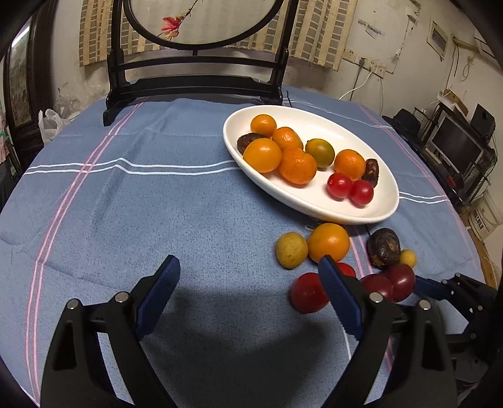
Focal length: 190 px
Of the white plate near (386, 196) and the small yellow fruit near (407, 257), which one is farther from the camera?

white plate

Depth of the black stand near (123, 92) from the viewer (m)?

0.29

